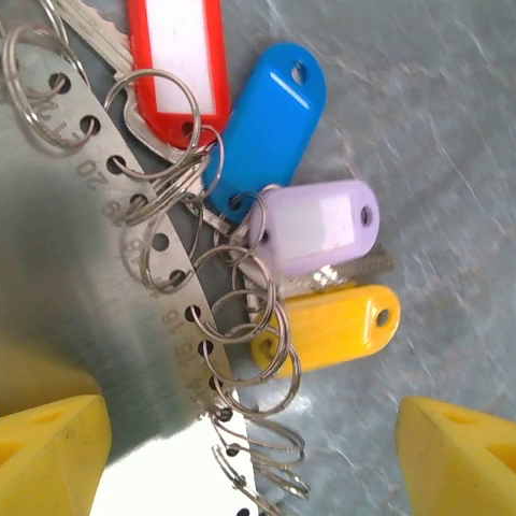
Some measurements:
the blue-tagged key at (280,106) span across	0.021 meters
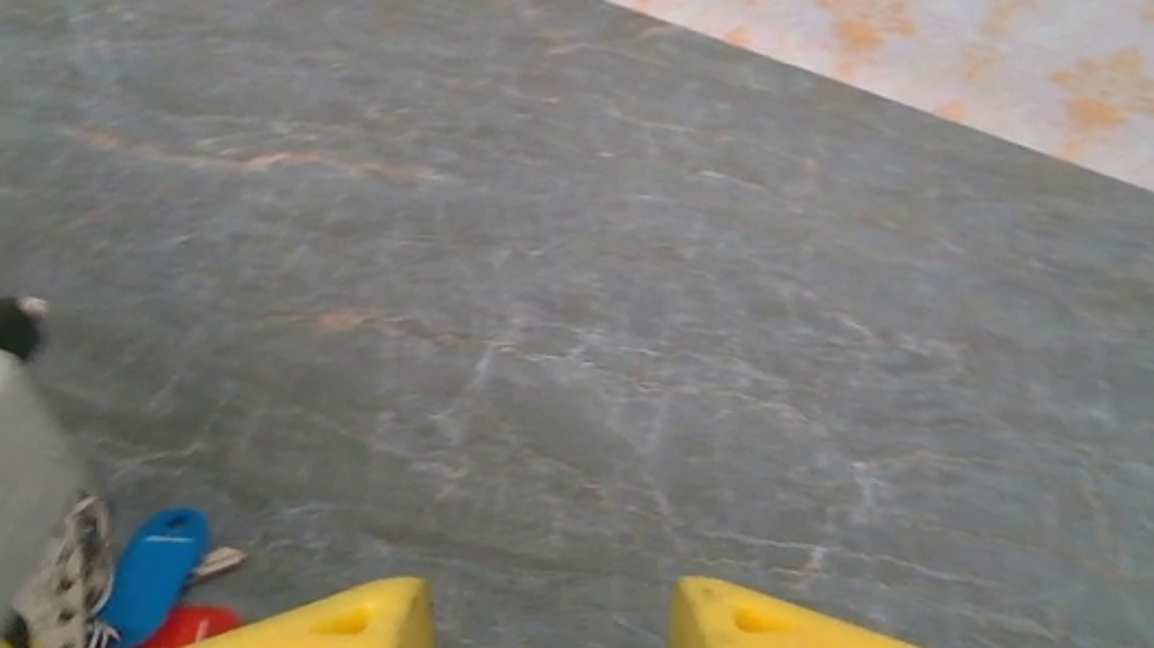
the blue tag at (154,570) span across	0.020 meters
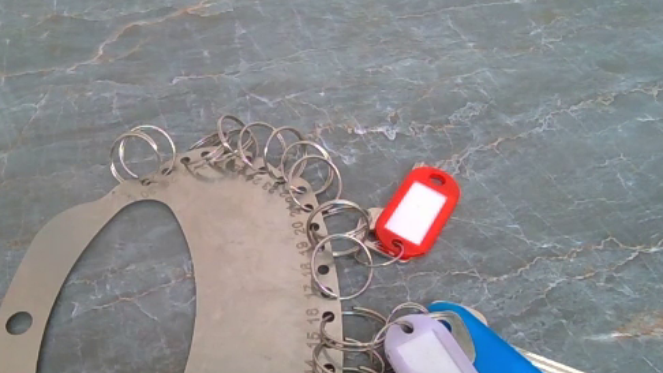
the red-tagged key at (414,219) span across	0.022 meters
